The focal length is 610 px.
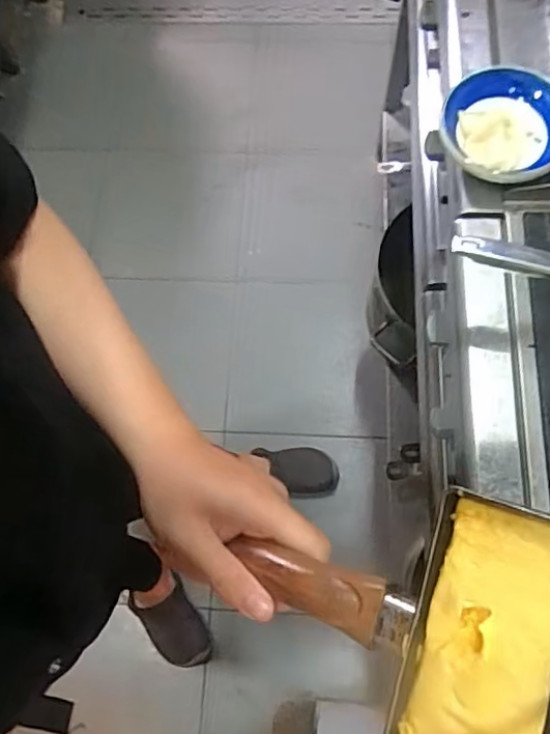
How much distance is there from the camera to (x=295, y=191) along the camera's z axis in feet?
5.796

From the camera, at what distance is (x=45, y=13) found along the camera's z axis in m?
2.078

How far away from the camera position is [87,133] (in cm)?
196.7

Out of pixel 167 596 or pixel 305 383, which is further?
pixel 305 383

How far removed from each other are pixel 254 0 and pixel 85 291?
2.063 meters

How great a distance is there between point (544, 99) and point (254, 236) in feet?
3.596

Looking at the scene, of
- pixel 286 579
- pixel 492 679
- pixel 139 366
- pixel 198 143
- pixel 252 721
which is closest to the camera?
pixel 492 679

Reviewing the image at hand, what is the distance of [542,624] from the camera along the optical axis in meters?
0.269

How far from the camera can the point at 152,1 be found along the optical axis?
2107mm

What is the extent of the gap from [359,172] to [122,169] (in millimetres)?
738

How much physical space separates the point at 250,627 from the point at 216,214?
112.8cm

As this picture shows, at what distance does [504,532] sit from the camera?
284mm

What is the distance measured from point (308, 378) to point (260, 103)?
0.874 metres

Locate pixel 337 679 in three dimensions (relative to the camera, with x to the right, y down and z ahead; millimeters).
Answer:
(137, 687, 1328)

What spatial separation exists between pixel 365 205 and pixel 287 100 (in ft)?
1.427

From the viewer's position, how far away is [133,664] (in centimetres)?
138.9

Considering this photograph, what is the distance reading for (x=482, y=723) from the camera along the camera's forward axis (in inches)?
10.65

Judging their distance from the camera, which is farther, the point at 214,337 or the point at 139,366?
the point at 214,337

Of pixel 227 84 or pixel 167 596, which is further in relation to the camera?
pixel 227 84

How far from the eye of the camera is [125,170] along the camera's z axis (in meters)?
1.918

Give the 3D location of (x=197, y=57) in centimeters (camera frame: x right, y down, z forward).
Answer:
(-25.3, -100.9, 203.6)

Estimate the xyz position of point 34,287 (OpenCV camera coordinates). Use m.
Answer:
(-0.158, -0.052, 0.409)

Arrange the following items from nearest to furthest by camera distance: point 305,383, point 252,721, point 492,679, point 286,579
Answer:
point 492,679
point 286,579
point 252,721
point 305,383
